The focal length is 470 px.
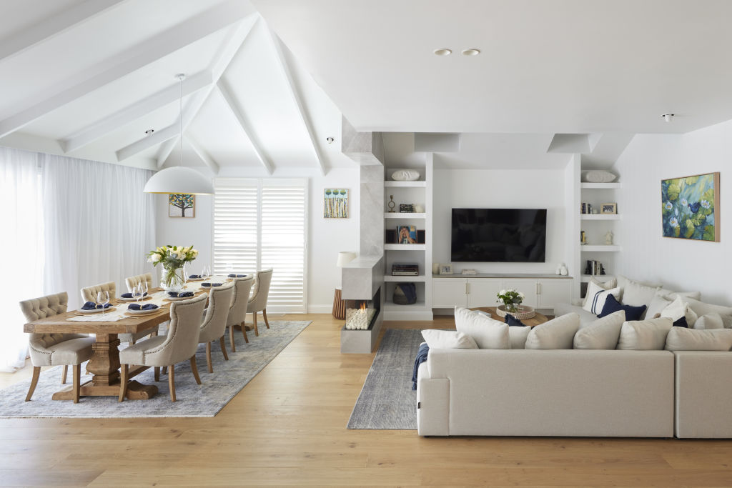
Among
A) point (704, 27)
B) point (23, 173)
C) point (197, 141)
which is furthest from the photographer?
point (197, 141)

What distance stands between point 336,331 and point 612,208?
15.2ft

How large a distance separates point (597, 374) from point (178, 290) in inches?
167

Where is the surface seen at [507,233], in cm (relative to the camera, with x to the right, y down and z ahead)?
(228, -17, 764)

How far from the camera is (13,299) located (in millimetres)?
5172

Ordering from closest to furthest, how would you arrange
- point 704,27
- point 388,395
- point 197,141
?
point 704,27 → point 388,395 → point 197,141

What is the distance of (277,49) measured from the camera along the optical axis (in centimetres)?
507

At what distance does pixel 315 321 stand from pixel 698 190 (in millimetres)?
5216

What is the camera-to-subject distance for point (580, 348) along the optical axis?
3.43 meters

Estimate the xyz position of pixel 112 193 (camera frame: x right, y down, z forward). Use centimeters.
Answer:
(-366, -72, 685)

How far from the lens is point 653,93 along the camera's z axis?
3836 mm

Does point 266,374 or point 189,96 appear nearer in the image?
point 266,374

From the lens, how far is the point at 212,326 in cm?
479

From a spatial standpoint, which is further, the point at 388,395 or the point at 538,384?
the point at 388,395

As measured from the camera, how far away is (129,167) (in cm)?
726

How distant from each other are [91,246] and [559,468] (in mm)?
6167

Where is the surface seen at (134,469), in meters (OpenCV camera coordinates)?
(-1.42, 1.39, 2.92)

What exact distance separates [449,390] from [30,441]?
2946 millimetres

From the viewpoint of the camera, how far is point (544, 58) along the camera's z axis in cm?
306

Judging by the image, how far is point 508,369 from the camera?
3.34 metres

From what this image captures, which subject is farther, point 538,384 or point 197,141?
point 197,141

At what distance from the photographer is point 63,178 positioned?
5.91 metres

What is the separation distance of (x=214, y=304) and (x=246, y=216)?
11.2ft
